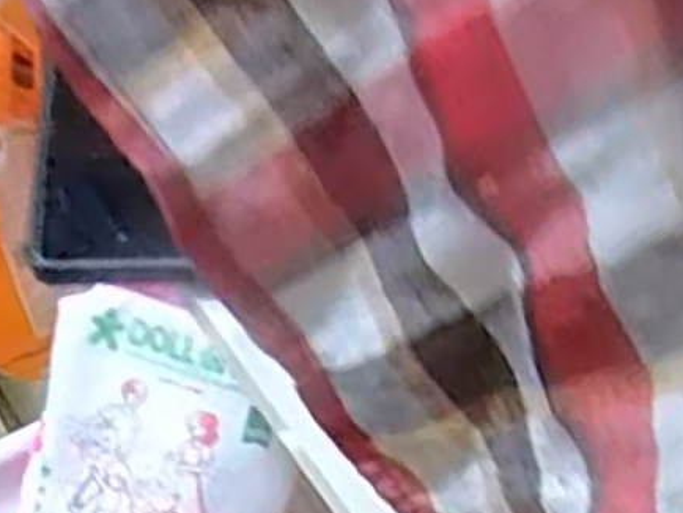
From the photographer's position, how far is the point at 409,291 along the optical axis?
22.3 centimetres

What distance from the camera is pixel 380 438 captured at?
24.3cm

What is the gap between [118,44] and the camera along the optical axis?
217 mm

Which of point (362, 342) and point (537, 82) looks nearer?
point (537, 82)

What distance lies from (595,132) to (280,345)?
0.084 metres

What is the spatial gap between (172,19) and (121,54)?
0.038ft

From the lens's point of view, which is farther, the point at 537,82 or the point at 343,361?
the point at 343,361

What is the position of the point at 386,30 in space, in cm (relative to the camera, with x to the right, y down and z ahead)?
(0.7, -3.9, 20.9)

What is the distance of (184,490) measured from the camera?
580 millimetres

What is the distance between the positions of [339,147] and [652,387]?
74 mm

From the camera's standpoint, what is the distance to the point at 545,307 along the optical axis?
0.202 m

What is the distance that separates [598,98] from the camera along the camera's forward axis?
18.5 cm

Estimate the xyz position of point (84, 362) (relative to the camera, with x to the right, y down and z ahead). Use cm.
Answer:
(-14.0, 5.7, 60.1)

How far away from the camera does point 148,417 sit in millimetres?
587

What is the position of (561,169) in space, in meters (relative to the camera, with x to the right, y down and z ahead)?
(0.035, -0.014, 0.192)

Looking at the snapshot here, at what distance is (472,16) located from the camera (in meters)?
0.194

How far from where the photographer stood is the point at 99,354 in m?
0.597

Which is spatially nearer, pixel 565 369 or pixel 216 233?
pixel 565 369

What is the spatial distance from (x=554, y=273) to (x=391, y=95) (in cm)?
4.4

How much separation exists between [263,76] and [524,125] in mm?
52

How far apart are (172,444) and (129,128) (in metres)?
0.389
